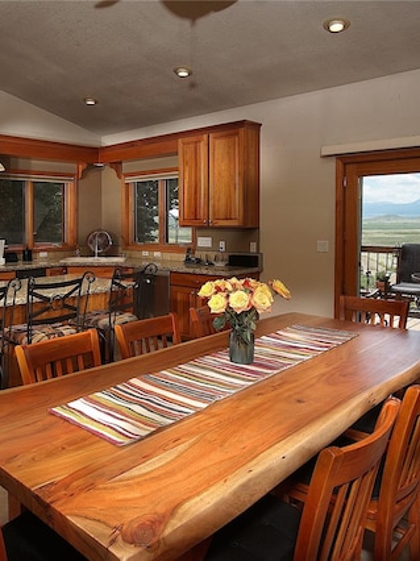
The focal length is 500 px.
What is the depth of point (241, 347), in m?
2.09
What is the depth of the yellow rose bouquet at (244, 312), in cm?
203.9
